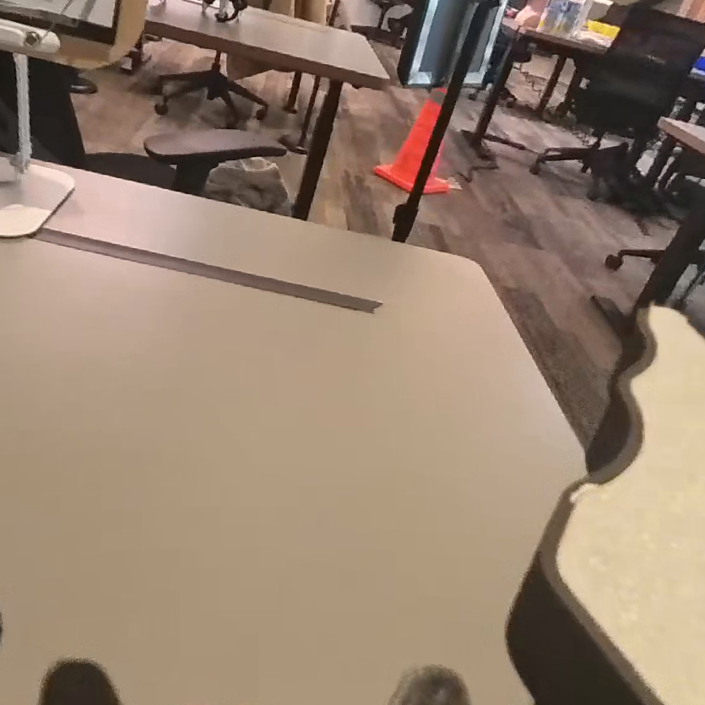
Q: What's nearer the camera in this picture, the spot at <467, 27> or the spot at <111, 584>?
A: The spot at <111, 584>
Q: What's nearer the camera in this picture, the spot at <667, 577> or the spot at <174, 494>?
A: The spot at <667, 577>
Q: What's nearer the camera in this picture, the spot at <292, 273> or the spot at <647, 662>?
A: The spot at <647, 662>
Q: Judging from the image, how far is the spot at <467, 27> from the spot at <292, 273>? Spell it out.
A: Eight hundred nine millimetres
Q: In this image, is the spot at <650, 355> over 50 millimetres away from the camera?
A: Yes
